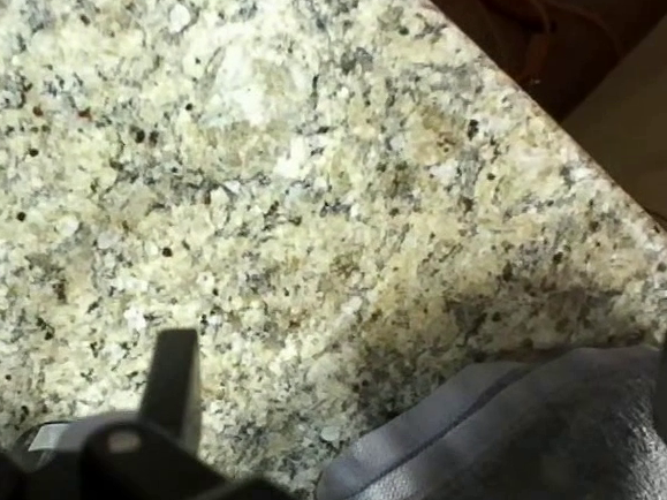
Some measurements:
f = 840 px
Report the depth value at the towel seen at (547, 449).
0.405 m
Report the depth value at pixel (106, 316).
0.433 m
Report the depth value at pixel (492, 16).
1.253 m
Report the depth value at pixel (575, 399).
0.406 m
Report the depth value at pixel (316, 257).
0.434 m
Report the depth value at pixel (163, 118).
0.410 m
